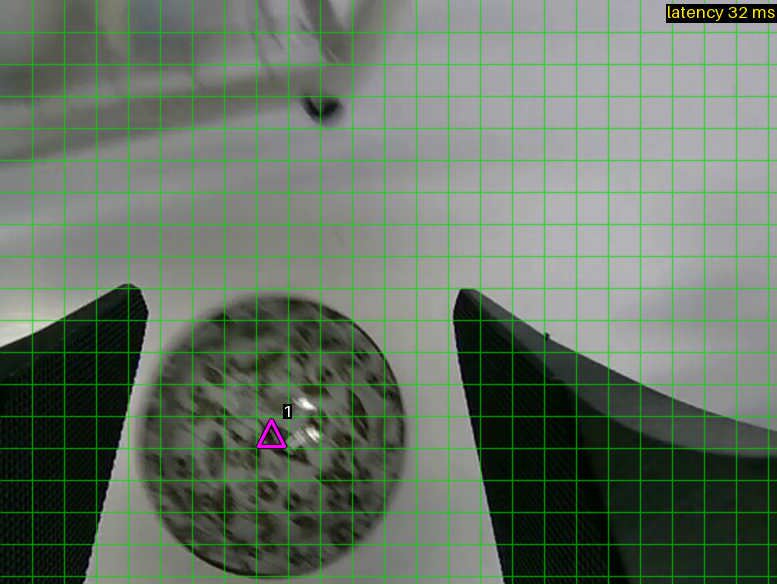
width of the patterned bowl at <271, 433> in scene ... 126 millimeters
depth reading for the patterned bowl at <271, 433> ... 309 millimeters
